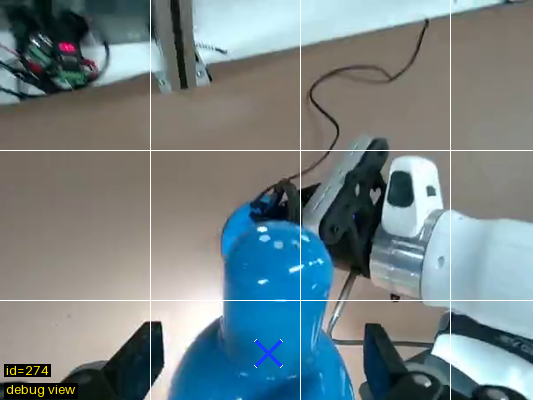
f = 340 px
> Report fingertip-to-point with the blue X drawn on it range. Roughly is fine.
About 0.03 m.
